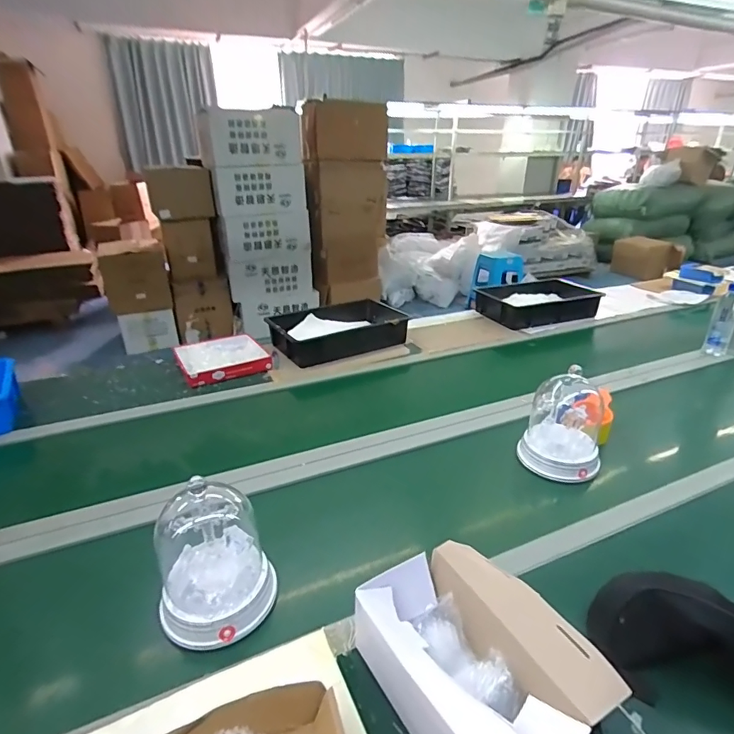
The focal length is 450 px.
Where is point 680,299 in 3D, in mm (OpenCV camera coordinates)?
(1300, -281, 1857)

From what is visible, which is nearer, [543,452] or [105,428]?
[543,452]

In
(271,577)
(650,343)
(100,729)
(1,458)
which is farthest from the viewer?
(650,343)

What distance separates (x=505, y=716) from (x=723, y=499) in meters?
0.613

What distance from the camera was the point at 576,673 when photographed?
448mm

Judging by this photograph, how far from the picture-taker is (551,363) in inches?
60.07

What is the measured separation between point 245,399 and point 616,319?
140.2 cm

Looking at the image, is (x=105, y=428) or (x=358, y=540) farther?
(x=105, y=428)

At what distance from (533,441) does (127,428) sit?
96.0cm

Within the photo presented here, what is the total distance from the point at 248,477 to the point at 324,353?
577 millimetres

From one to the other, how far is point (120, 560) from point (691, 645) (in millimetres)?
867

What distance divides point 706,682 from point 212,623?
0.579 m

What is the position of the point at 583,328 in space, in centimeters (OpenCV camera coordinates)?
(79.1, -14.1, 163.7)

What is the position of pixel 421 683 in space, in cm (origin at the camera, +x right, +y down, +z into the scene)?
(5.4, 31.4, 44.4)

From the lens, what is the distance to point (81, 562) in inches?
30.42

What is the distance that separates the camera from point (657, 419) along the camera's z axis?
135.9 centimetres

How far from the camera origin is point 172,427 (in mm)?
1110

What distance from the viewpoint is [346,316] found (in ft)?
5.368

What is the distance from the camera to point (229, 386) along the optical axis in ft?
4.096

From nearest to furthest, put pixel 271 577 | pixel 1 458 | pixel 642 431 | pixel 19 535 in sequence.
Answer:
1. pixel 271 577
2. pixel 19 535
3. pixel 1 458
4. pixel 642 431

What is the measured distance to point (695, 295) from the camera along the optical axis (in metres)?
1.864

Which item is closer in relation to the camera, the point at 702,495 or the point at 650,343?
the point at 702,495

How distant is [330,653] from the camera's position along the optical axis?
0.561 metres
